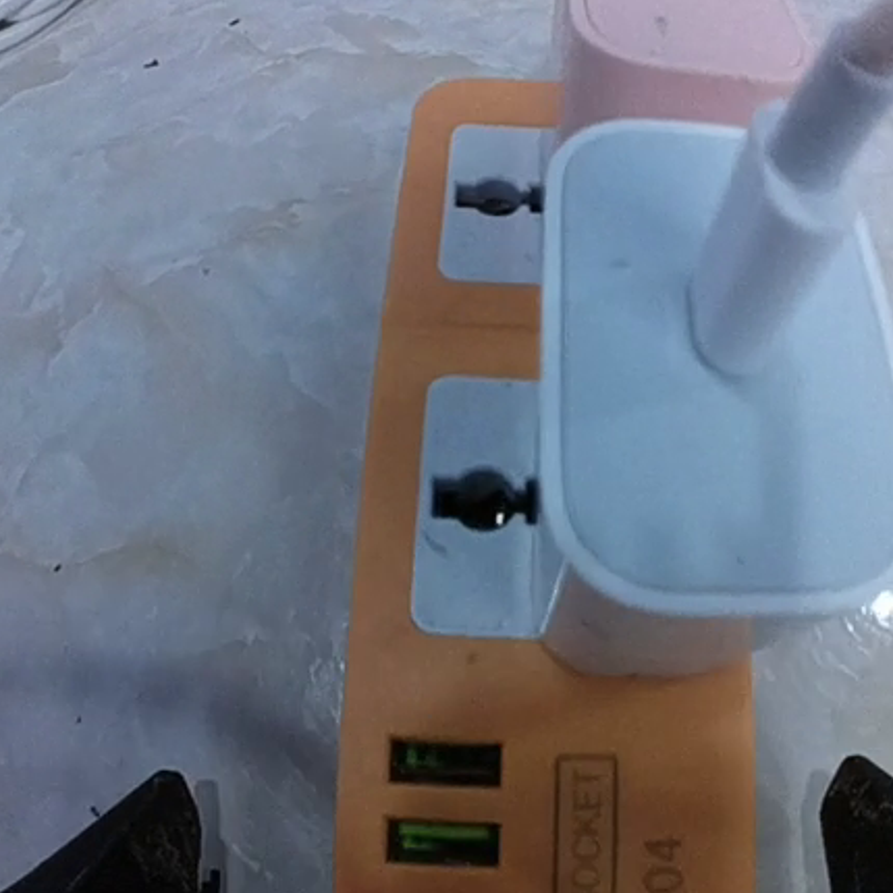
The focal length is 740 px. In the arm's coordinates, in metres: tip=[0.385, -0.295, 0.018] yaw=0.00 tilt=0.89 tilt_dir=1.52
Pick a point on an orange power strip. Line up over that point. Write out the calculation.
Orange power strip: at (597, 800)
Spot straight below the gripper: (509, 812)
Error right in the image ≈ 0.009 m
Error up in the image ≈ 0.002 m
Image right, in the arm's axes = (cos(yaw), sin(yaw)) = (cos(0.00), sin(0.00)) = (1.000, 0.000)
Image up, in the arm's axes = (-sin(yaw), cos(yaw)) = (0.000, 1.000)
Move = error right · image right + error up · image up = 0.009 · (1.000, 0.000) + 0.002 · (0.000, 1.000) = (0.009, 0.002) m
Target = tip + move = (0.385, -0.295) + (0.009, 0.002) = (0.394, -0.293) m
Distance to move = √(0.009² + 0.002²) = 0.009 m
Lined up already (within 0.02 m)? 0.009 < 0.02, so yes
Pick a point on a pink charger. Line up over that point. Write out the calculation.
Pink charger: at (671, 34)
Spot straight below the gripper: (509, 812)
Error right in the image ≈ 0.016 m
Error up in the image ≈ 0.073 m
Image right, in the arm's axes = (cos(yaw), sin(yaw)) = (cos(0.00), sin(0.00)) = (1.000, 0.000)
Image up, in the arm's axes = (-sin(yaw), cos(yaw)) = (0.000, 1.000)
Move = error right · image right + error up · image up = 0.016 · (1.000, 0.000) + 0.073 · (0.000, 1.000) = (0.016, 0.073) m
Target = tip + move = (0.385, -0.295) + (0.016, 0.073) = (0.401, -0.222) m
Distance to move = √(0.016² + 0.073²) = 0.075 m
Lined up already (within 0.02 m)? 0.075 ≥ 0.02, so no
